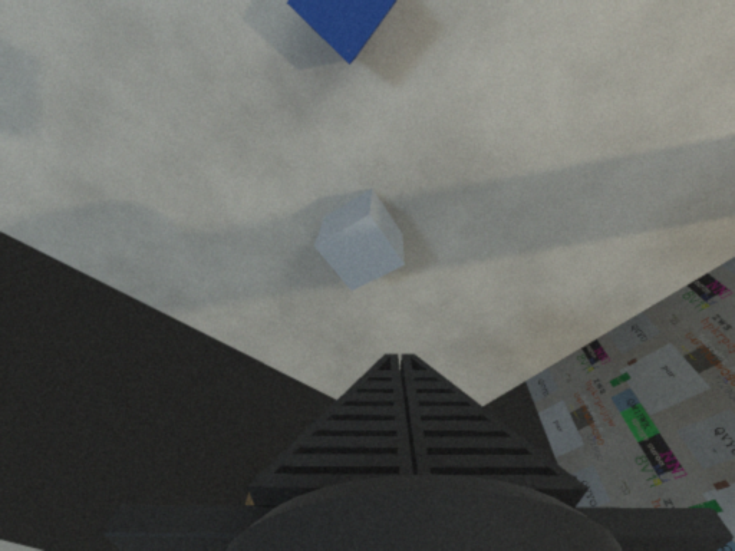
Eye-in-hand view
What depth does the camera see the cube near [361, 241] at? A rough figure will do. The z-distance from the camera to the cube near [361, 241] is 8 in.
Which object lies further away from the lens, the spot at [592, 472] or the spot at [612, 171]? Seen from the camera, of the spot at [592, 472] and the spot at [612, 171] the further one is the spot at [592, 472].
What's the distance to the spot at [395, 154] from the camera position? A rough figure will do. The depth of the spot at [395, 154] is 8 in.
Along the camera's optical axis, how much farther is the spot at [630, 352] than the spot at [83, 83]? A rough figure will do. The depth gap between the spot at [83, 83] and the farther spot at [630, 352] is 14 in.
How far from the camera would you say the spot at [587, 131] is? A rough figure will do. The camera is separated from the spot at [587, 131] by 8 in.
